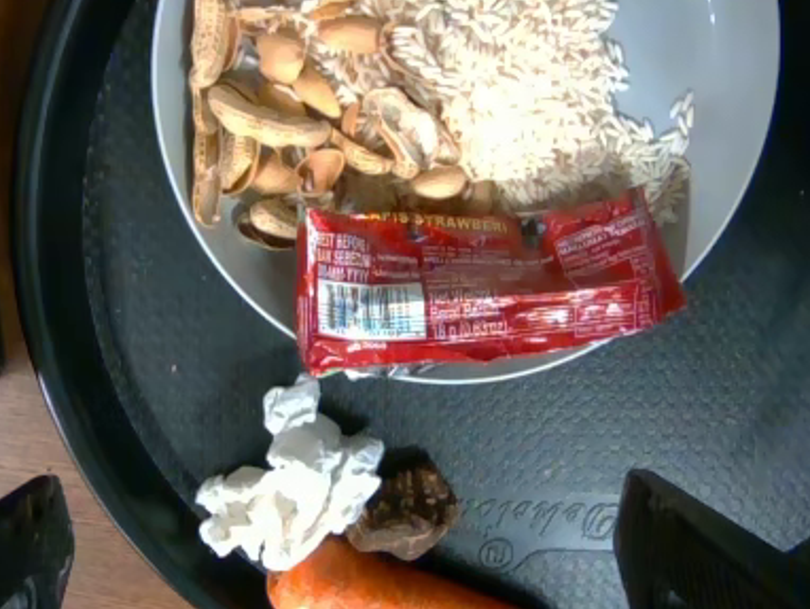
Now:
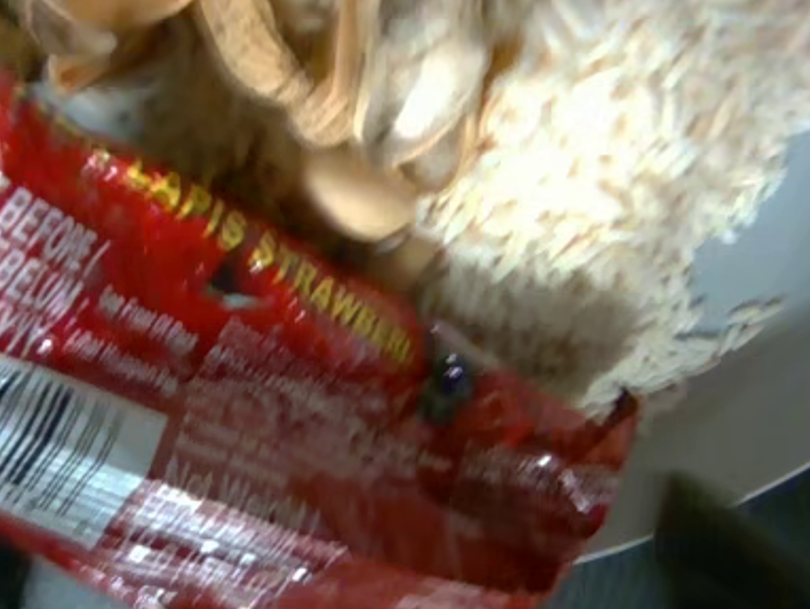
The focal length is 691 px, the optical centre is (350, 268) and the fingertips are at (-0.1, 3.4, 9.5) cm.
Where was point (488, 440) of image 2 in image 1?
[561, 237]
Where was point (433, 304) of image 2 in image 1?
[508, 204]
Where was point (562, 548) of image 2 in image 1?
[626, 255]
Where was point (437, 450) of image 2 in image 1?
[546, 255]
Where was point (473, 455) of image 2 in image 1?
[560, 246]
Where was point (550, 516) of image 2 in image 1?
[612, 247]
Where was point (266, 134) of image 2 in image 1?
[395, 187]
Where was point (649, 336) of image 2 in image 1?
[632, 151]
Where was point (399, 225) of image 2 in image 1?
[464, 183]
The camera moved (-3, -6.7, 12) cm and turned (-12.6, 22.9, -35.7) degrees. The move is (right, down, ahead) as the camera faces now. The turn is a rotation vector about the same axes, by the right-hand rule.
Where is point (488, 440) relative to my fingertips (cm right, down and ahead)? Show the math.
Match in image 1: (561, 237)
Lens distortion: small
Corrected for the turn = (561, 237) rotated by (12.6, -22.9, 35.7) degrees = (321, 138)
Parallax in y = 138 − 440 = -302 px
Pixels from centre = 138 − 268 = -130 px
Depth = (focal length × move down − pixels from centre × move ahead) / parallax = (691 × (-6.7) − (-130) × 12) / (-302) = (-4629.7 − (-1560)) / (-302) = -3069.7 / (-302) = 10.2 cm
Right of the camera = (x − centre x) × depth / focal length = (488 − 350) × 10.2 / 691 = 2.0 cm
Down from the camera = (y − centre y) × depth / focal length = (440 − 268) × 10.2 / 691 = 2.5 cm
From the fingertips = (right, down, depth) − fingertips = (2.0, 2.5, 10.2) − (-0.1, 3.4, 9.5) = (2.1, -0.9, 0.7) cm
Is that point where the fingertips would close? maybe
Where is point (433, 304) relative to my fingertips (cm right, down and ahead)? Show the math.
Match in image 1: (508, 204)
Lens distortion: small
Corrected for the turn = (508, 204) rotated by (12.6, -22.9, 35.7) degrees = (301, 79)
Parallax in y = 79 − 304 = -225 px
Pixels from centre = 79 − 268 = -189 px
Depth = (focal length × move down − pixels from centre × move ahead) / parallax = (691 × (-6.7) − (-189) × 12) / (-225) = (-4629.7 − (-2268)) / (-225) = -2361.7 / (-225) = 10.5 cm
Right of the camera = (x − centre x) × depth / focal length = (433 − 350) × 10.5 / 691 = 1.3 cm
Down from the camera = (y − centre y) × depth / focal length = (304 − 268) × 10.5 / 691 = 0.5 cm
From the fingertips = (right, down, depth) − fingertips = (1.3, 0.5, 10.5) − (-0.1, 3.4, 9.5) = (1.4, -2.9, 1.0) cm
Is that point where the fingertips would close? no
